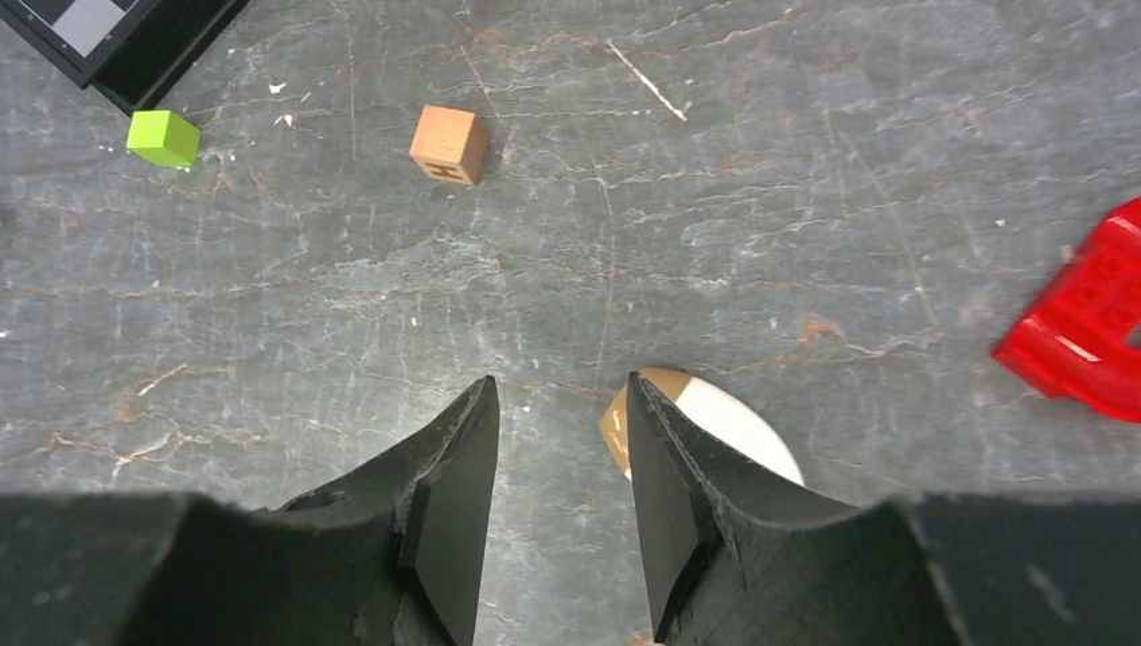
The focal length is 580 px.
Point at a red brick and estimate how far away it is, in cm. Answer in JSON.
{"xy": [1083, 338], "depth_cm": 25.7}
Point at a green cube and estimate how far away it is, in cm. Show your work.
Location: (162, 139)
Edges: (158, 164), (170, 110)
Size in pixels = √((170 - 158)² + (164 - 110)²) = 55 px
Real size ≈ 3.5 cm
Depth = focal length · real size / size in pixels = 580 · 3.5 / 55 = 36.9 cm
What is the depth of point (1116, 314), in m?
0.256
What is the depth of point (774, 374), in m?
0.289
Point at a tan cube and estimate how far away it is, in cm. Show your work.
Location: (448, 143)
Edges: (414, 135), (486, 153)
Size in pixels = √((486 - 414)² + (153 - 135)²) = 74 px
Real size ≈ 4.0 cm
Depth = focal length · real size / size in pixels = 580 · 4.0 / 74 = 31.4 cm
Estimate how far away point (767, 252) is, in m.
0.301
